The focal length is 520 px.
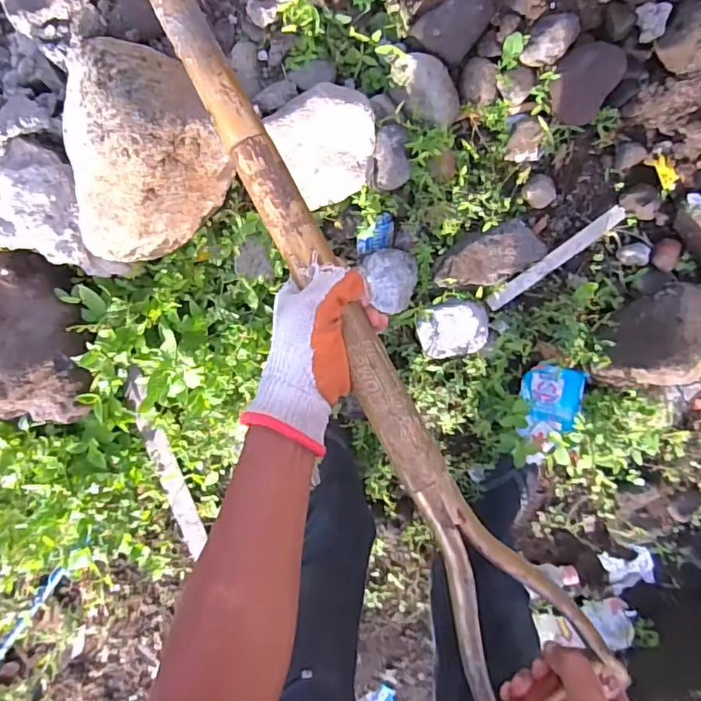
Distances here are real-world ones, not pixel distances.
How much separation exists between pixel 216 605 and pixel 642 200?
2.843 feet

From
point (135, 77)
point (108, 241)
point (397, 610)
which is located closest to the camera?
point (135, 77)

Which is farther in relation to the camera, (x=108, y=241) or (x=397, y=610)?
(x=397, y=610)

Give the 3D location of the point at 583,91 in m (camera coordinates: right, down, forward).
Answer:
(0.368, -0.416, 0.791)

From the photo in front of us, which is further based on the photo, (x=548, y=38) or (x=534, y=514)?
(x=534, y=514)

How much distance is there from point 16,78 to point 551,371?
1.072 m

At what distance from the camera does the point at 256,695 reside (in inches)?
13.31

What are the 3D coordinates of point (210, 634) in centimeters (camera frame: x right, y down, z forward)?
(-8.7, 16.9, 34.0)

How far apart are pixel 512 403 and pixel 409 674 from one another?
0.690 meters

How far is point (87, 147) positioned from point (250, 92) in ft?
0.960

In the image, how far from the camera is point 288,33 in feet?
2.557

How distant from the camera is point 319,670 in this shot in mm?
591

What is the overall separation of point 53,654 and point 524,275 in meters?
1.357

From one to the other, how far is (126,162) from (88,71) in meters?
0.171

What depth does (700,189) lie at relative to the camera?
0.872 meters

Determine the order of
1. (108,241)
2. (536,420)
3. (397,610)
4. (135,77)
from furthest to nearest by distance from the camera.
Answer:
(397,610)
(536,420)
(108,241)
(135,77)

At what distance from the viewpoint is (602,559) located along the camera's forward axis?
3.641 ft

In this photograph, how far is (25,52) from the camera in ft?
2.658

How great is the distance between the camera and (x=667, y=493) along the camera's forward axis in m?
1.011

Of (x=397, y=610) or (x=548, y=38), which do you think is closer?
(x=548, y=38)

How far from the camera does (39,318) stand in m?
0.838

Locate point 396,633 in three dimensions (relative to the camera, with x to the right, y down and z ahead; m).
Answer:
(0.091, 0.585, 1.209)

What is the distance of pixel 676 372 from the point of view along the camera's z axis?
2.708 feet
